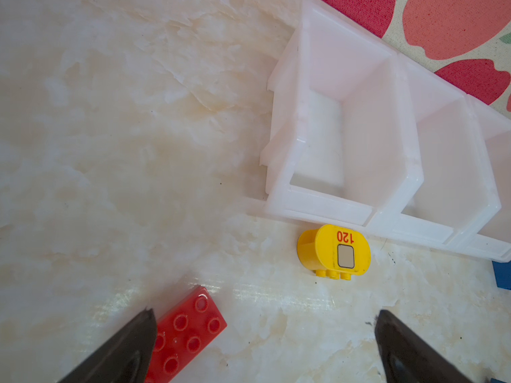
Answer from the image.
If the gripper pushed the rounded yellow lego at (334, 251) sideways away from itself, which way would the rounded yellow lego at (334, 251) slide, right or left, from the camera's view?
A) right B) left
A
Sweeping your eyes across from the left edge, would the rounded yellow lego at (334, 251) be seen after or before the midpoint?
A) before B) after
B
